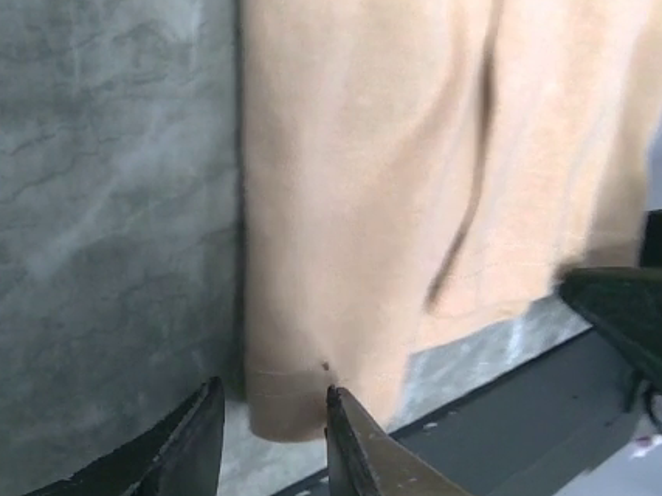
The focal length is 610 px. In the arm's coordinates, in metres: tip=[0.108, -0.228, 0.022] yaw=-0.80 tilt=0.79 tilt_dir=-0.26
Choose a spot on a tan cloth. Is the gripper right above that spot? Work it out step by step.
Tan cloth: pixel (456, 104)
Going straight down, the gripper lands at: (265, 391)
Offset right in the image ~ 0.060 m
Offset up in the image ~ 0.063 m
Image right, in the arm's axes = (cos(yaw), sin(yaw)) = (cos(-0.80), sin(-0.80)) = (0.697, -0.717)
Image up, in the arm's axes = (-sin(yaw), cos(yaw)) = (0.717, 0.697)
Move = offset right * image right + offset up * image up = 0.060 * (0.697, -0.717) + 0.063 * (0.717, 0.697) = (0.087, 0.001) m
Goal = tip + move = (0.108, -0.228) + (0.087, 0.001) = (0.195, -0.227) m
Distance to move = sqrt(0.087**2 + 0.001**2) = 0.087 m
Lined up (within 0.02 m)? 0.087 >= 0.02, so no
